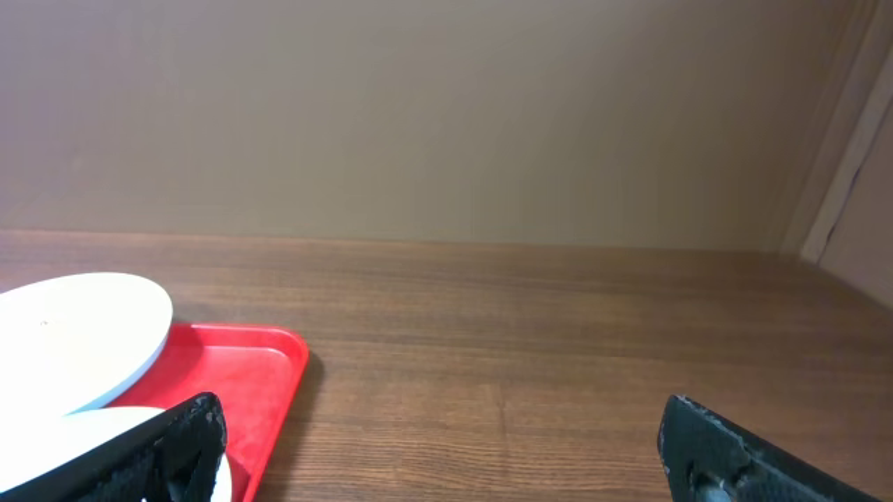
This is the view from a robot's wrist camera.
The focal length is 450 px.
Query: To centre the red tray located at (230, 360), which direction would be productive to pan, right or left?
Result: left
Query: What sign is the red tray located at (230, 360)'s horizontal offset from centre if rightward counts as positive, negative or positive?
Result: negative
